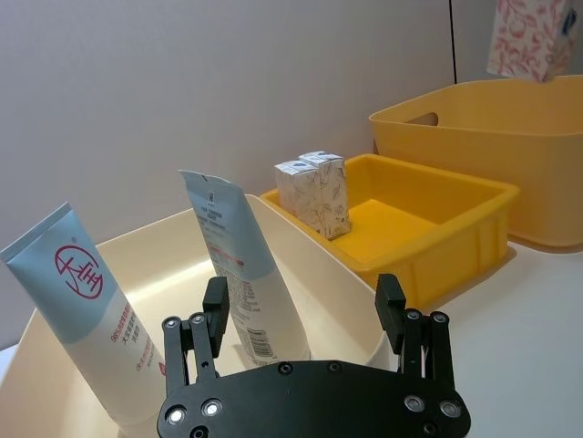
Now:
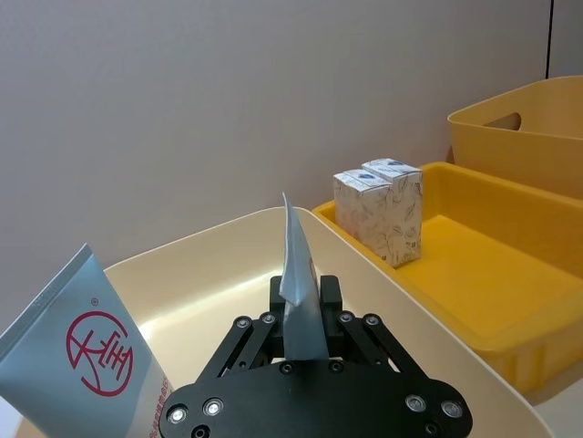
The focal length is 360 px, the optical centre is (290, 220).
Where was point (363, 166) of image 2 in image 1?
[300, 157]
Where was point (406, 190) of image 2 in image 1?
[331, 173]
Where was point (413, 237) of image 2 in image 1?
[341, 214]
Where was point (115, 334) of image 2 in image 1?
[89, 264]
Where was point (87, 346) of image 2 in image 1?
[69, 265]
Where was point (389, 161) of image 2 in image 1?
[320, 153]
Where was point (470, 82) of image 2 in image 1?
[390, 87]
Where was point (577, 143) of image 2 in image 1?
[452, 129]
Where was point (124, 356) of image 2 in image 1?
[96, 279]
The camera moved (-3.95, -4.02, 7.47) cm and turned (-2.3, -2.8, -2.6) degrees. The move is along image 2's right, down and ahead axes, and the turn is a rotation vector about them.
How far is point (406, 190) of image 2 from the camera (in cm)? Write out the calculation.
Same point in image 1: (331, 173)
Lens distortion: small
Without the rotation = (331, 173) rotated by (2.3, 2.8, 2.6) degrees = (352, 160)
Parallax in x = 352 - 406 = -54 px
Pixels from centre = 352 - 290 = 62 px
Depth = (focal length · move right - pixels from centre · move ahead) / parallax = (360 · (-3.95) - 62 · 7.47) / (-54) = (-1422 - 463.14) / (-54) = -1885.14 / (-54) = 34.9 cm
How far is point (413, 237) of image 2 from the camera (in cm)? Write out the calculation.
Same point in image 1: (341, 214)
Lens distortion: small
Without the rotation = (341, 214) rotated by (2.3, 2.8, 2.6) degrees = (360, 202)
Parallax in x = 360 - 413 = -53 px
Pixels from centre = 360 - 290 = 70 px
Depth = (focal length · move right - pixels from centre · move ahead) / parallax = (360 · (-3.95) - 70 · 7.47) / (-53) = (-1422 - 522.9) / (-53) = -1944.9 / (-53) = 36.7 cm
